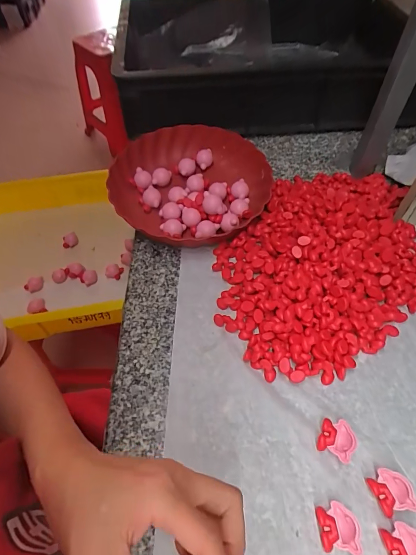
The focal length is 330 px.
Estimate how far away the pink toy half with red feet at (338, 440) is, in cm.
33.2
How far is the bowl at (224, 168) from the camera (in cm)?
52.4
